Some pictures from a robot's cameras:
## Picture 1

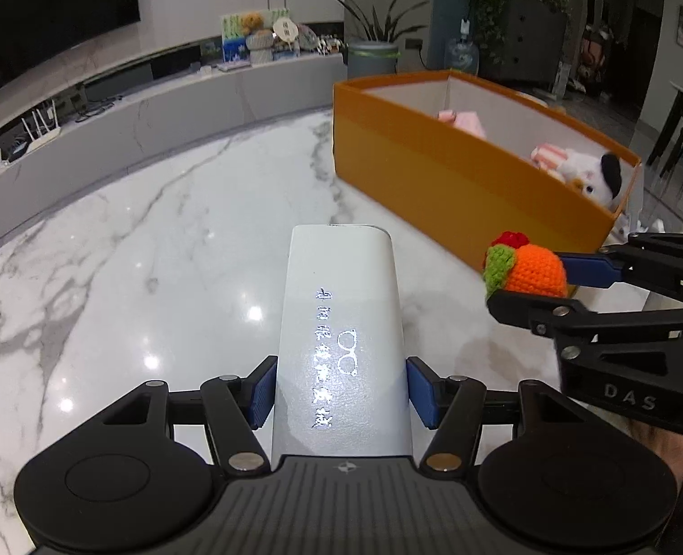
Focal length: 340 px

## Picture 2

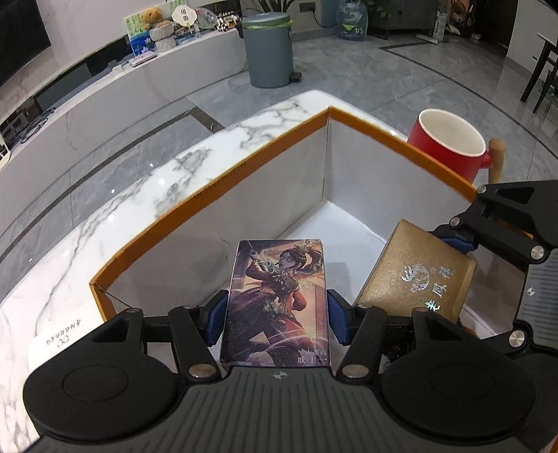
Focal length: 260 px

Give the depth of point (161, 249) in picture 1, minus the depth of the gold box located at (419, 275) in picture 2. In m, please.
0.18
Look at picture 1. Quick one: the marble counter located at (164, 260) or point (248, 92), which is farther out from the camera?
point (248, 92)
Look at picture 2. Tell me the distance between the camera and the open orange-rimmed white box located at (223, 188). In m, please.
0.16
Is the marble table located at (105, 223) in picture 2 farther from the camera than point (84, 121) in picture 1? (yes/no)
no
